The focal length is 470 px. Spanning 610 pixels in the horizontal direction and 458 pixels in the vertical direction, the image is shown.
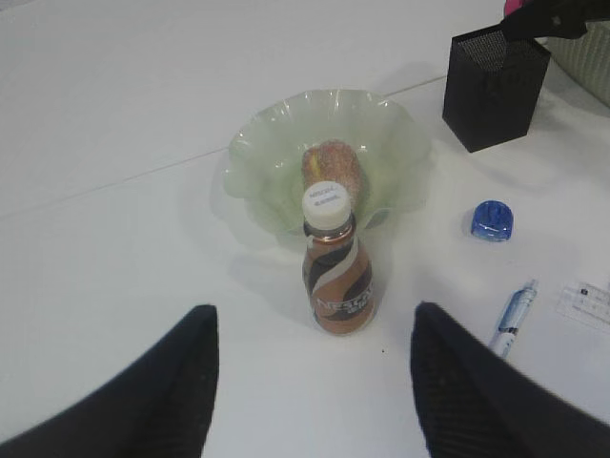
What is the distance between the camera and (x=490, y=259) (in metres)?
0.45

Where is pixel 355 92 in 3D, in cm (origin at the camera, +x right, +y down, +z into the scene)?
(5.8, -14.4, 55.4)

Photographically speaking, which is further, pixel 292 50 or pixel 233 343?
pixel 292 50

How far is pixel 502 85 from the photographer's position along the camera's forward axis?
1.536 ft

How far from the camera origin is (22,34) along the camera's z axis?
87.0 centimetres

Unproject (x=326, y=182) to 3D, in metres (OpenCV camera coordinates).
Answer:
(0.014, -0.021, 0.318)

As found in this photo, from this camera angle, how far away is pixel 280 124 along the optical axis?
1.812 feet

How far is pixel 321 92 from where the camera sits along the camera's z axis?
0.56 metres

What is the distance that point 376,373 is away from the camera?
39.5 cm

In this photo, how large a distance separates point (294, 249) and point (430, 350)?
0.38 m

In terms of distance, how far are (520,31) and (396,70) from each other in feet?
0.69

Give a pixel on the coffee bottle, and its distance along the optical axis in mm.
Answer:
[338, 268], 343 mm

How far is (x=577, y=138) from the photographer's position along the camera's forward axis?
52.6 centimetres

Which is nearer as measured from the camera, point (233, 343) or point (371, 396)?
point (371, 396)

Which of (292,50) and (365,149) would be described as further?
(292,50)

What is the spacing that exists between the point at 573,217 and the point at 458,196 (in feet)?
0.35

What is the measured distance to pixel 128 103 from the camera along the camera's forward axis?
690mm

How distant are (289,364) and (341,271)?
0.12m
